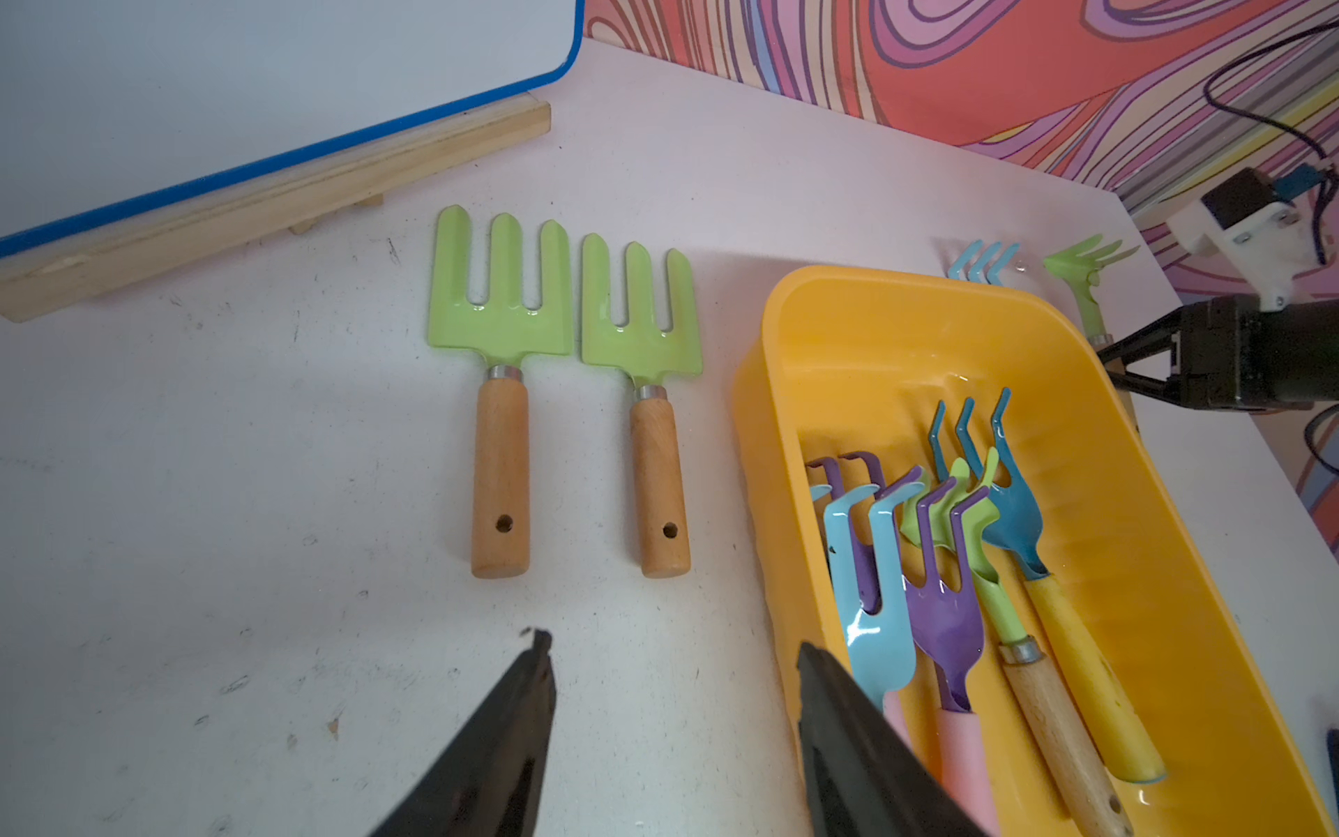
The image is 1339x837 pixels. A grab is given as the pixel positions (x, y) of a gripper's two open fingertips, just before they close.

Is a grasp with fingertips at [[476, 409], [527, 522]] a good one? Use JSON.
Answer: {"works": false, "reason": "too_narrow"}

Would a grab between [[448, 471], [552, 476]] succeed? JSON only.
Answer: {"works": true}

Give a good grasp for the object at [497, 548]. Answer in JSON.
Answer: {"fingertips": [[447, 471], [551, 469]]}

